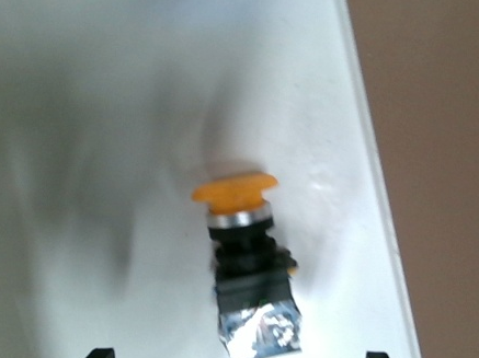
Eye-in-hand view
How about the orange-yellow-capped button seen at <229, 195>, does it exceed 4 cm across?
No.
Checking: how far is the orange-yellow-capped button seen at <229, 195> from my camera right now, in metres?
About 0.192 m.
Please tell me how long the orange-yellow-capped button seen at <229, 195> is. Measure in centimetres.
About 3.3 cm.
